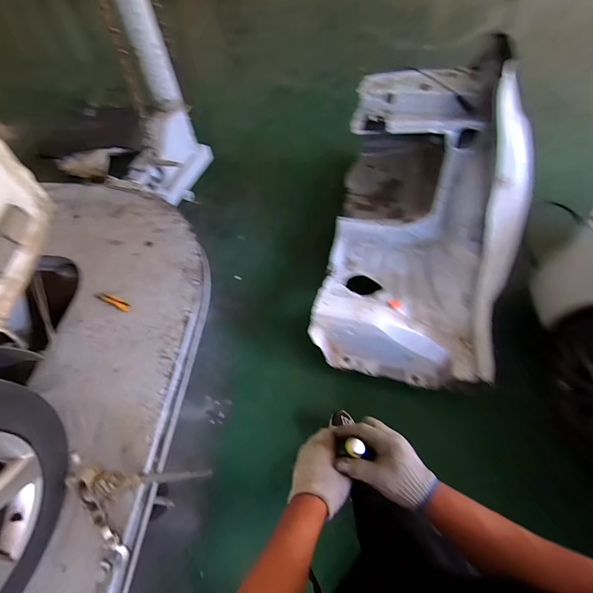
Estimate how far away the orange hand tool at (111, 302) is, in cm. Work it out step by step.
Edges: (98, 293), (129, 310)
True size parallel to the image plane ≈ 13.8 cm
Size in the image = √((129 - 98)² + (310 - 293)²) = 35 px
Focal length ≈ 310 px
Depth = focal length · true size / size in the image = 310 · 13.8 / 35 = 122.2 cm
